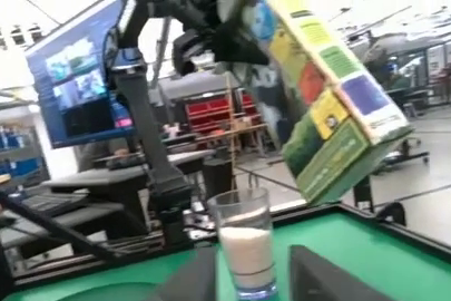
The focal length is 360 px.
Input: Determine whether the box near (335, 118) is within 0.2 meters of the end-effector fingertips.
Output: no
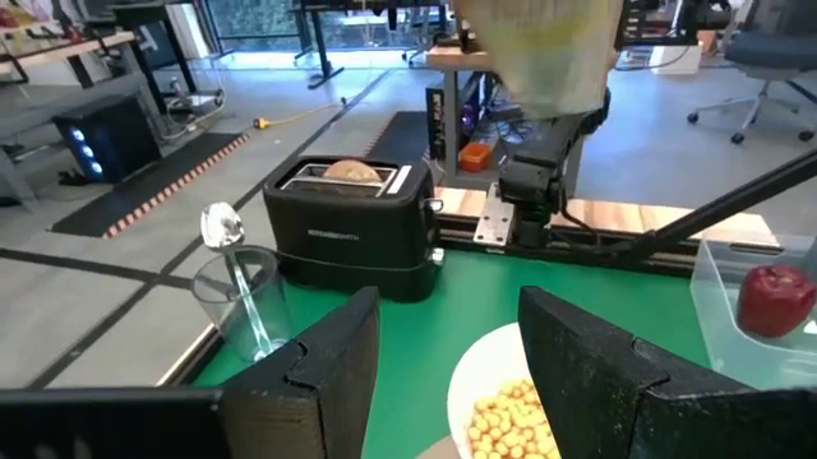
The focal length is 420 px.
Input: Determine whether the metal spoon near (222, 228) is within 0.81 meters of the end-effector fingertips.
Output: yes
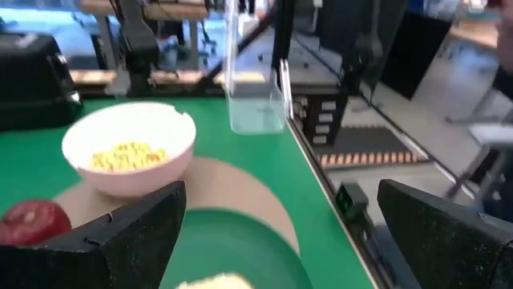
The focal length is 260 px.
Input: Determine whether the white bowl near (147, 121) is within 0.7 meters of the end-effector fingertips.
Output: yes
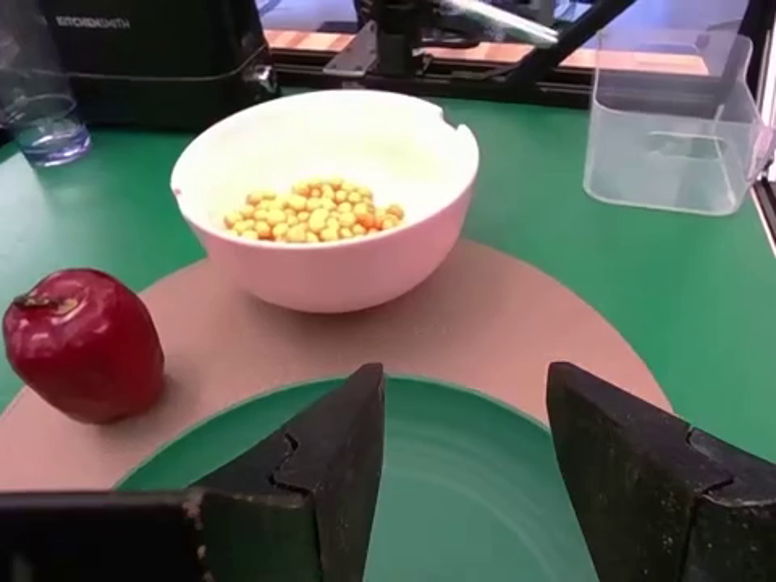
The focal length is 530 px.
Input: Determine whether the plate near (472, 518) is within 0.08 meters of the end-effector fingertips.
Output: no
